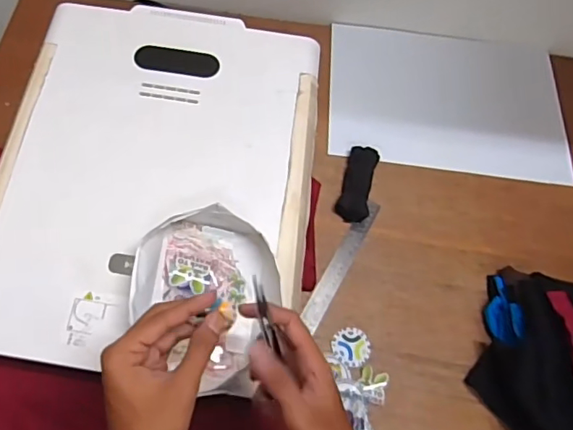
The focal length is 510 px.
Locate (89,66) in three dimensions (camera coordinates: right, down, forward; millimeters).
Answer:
(-277, -208, 675)

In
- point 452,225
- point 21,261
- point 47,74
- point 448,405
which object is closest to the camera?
point 21,261

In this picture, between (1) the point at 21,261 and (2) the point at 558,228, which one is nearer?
(1) the point at 21,261

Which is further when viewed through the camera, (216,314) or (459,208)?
(459,208)

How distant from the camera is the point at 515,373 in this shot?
0.755 metres

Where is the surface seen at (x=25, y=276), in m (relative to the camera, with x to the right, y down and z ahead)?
(-0.304, 0.072, 0.568)

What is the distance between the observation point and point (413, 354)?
2.621ft

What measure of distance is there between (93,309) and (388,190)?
0.511 meters

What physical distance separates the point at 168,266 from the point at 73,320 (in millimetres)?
122

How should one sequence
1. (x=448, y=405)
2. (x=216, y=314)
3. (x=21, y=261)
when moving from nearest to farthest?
(x=216, y=314), (x=21, y=261), (x=448, y=405)

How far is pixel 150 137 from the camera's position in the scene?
0.668 m

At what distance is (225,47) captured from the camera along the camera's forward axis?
72.2 cm

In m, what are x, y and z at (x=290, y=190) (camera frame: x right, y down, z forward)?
(0.003, -0.032, 0.666)

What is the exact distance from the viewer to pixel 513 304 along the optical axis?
79.1cm

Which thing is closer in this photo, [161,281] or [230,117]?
[161,281]

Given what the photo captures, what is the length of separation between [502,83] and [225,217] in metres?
0.687

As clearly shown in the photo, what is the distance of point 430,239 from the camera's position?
0.892 m

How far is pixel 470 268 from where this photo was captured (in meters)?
0.852

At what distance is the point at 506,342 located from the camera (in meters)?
0.779

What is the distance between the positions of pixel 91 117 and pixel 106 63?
0.089 m

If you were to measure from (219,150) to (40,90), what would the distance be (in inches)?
10.36

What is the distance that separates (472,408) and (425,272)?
19.1cm

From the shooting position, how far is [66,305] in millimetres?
567
